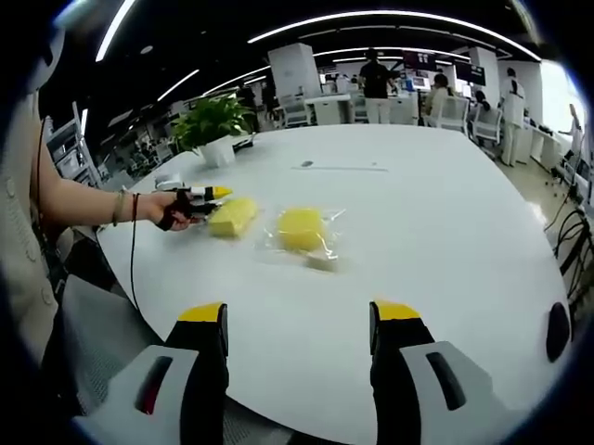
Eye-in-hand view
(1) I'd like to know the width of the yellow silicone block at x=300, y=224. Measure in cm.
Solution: Approx. 7.5 cm.
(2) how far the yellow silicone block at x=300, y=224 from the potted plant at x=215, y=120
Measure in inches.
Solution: Approx. 25.8 in.
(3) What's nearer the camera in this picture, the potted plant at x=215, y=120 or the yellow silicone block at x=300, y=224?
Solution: The yellow silicone block.
